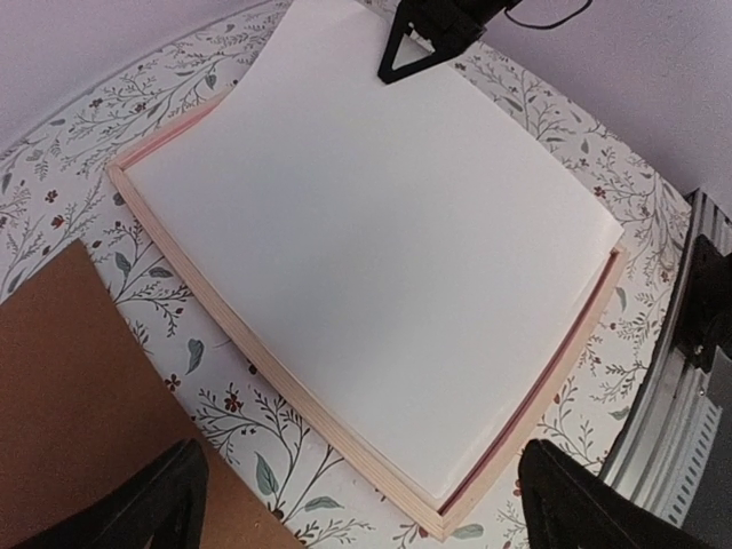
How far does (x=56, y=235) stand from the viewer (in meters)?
0.299

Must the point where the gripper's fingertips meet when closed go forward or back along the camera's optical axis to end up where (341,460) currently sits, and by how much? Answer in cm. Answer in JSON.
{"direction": "forward", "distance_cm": 16.0}

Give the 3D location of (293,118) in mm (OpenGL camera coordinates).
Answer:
(-67, 146, -356)

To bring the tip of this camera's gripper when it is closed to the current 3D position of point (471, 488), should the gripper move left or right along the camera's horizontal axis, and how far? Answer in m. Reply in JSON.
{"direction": "right", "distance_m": 0.077}

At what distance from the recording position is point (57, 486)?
0.205 metres

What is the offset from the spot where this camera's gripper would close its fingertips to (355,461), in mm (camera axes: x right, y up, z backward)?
(-6, -82, -156)

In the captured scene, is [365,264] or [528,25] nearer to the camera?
[365,264]

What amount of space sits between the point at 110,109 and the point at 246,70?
0.176 metres

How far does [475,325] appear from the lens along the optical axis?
1.008 feet

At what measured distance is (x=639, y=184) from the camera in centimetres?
42.4

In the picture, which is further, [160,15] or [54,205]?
[160,15]

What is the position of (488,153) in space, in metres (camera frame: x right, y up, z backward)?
(0.112, 0.102, -0.324)

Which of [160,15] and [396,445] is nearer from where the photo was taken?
[396,445]

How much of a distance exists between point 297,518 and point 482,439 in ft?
0.483

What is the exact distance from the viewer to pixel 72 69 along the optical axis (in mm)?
368

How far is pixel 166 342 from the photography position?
0.273 m

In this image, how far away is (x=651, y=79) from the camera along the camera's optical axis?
40.7cm

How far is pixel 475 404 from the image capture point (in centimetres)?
28.0

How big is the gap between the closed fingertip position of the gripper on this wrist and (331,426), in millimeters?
173

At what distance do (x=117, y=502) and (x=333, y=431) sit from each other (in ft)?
0.685

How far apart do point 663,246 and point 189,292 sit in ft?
1.714

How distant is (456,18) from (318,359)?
0.280m

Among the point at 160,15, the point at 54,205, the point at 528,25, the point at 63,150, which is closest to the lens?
the point at 54,205

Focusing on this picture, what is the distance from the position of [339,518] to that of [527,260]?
258 mm

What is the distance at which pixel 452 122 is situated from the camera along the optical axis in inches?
12.91

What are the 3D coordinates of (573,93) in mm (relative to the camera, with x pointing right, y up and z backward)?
(334, 278, -512)

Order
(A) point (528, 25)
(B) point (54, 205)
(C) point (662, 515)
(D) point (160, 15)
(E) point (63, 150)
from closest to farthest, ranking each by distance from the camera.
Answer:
(C) point (662, 515) → (B) point (54, 205) → (E) point (63, 150) → (D) point (160, 15) → (A) point (528, 25)
